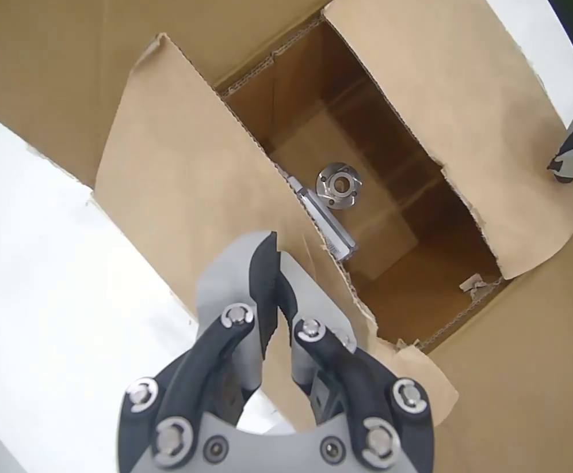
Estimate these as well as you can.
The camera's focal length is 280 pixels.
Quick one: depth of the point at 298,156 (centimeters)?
34.7 centimeters.
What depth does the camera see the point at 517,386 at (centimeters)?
17.4 centimeters.
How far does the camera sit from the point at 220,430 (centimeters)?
5.9 centimeters.
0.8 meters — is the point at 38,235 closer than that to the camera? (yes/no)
Yes.
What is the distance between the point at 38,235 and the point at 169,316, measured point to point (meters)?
0.193 meters.
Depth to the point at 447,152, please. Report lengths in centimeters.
18.9 centimeters.
